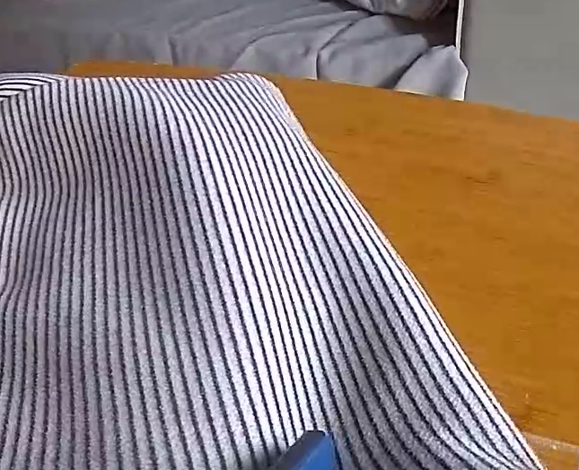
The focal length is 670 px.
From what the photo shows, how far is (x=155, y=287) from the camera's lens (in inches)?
6.88

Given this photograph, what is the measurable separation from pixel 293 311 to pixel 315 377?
0.066 ft

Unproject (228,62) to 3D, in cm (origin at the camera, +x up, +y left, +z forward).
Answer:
(25.2, 9.7, 96.6)

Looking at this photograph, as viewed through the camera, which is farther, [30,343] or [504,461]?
[30,343]

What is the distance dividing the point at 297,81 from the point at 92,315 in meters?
0.324

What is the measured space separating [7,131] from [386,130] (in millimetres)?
216

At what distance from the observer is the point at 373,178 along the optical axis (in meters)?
0.325

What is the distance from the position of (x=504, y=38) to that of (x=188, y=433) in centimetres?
70.9

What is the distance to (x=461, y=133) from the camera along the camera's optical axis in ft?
1.221

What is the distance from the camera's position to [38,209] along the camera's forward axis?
8.21 inches

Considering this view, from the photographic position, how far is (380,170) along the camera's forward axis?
33.3cm

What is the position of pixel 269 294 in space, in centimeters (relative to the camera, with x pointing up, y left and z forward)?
(-1.5, 0.5, 17.2)

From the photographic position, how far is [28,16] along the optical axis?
131.3 cm

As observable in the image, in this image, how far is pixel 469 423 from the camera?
14.2 centimetres

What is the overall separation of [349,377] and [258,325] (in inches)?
1.05

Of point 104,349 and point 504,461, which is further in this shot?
point 104,349

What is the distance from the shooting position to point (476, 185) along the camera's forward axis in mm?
316

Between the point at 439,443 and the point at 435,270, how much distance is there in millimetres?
125

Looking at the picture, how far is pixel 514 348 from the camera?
0.697 ft

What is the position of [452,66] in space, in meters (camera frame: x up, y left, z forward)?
(0.207, -0.191, 0.779)
